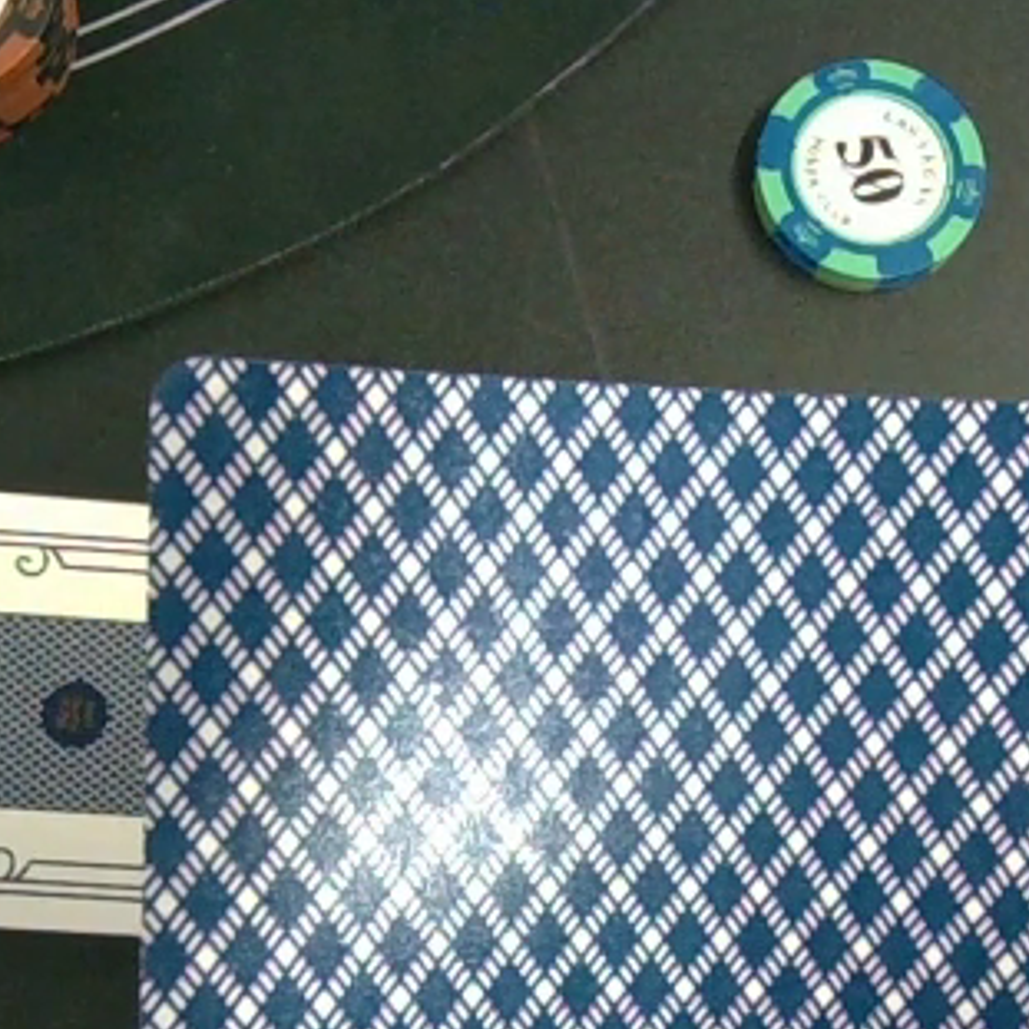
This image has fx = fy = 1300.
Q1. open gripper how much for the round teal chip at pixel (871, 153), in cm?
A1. 4.0

